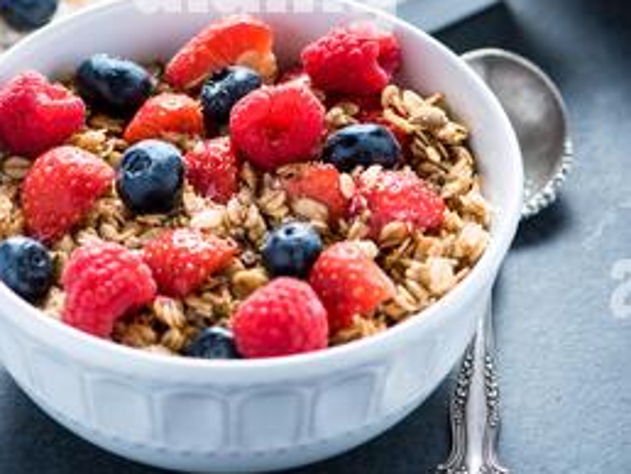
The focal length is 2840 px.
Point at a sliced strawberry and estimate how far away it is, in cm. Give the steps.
Pixel: (223, 52)
Opposite edges: (165, 72), (270, 35)
Size in the image = sqrt((270 - 165)**2 + (72 - 35)**2) = 111 px
True size ~ 2.8 cm
Distance = focal length * true size / size in the image = 2840 * 2.8 / 111 = 71.6 cm
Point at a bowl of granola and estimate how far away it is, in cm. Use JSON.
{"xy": [231, 223], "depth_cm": 68.0}
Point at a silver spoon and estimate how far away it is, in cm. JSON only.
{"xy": [480, 357], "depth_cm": 69.8}
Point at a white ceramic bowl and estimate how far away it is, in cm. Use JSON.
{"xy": [226, 389], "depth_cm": 63.3}
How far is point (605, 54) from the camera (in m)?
0.806
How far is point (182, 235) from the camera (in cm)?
66.7
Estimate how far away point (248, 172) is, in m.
0.693
